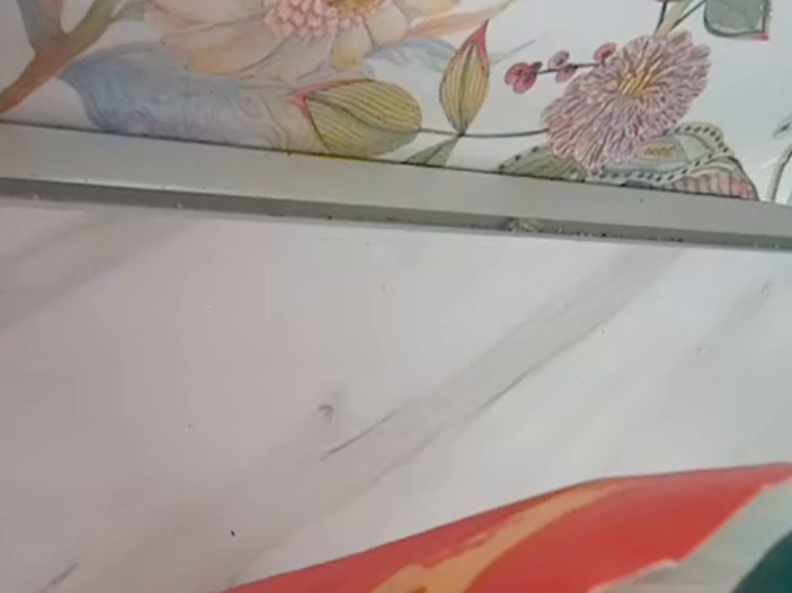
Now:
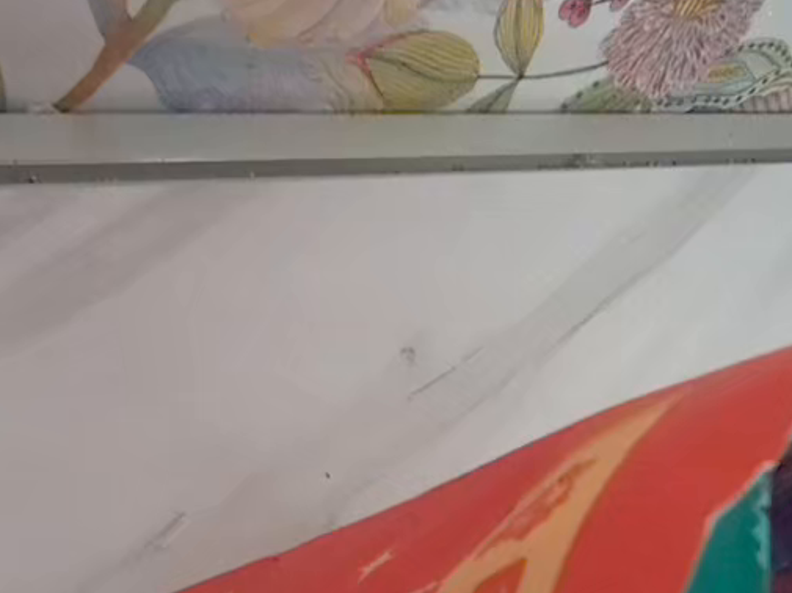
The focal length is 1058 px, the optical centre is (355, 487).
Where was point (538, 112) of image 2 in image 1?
[475, 170]
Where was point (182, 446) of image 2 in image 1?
[82, 491]
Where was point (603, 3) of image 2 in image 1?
[549, 73]
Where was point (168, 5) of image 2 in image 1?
[106, 25]
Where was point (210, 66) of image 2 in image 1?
[145, 90]
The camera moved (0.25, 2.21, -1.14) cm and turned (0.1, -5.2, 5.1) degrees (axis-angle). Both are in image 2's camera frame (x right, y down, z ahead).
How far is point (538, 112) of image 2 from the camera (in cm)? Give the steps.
In image 1: (475, 170)
Lens distortion: small, but non-square pixels can throw off triangulation
Depth: about 52.8 cm
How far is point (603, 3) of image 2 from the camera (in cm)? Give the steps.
In image 1: (549, 73)
Lens distortion: small, but non-square pixels can throw off triangulation
Depth: about 48.4 cm
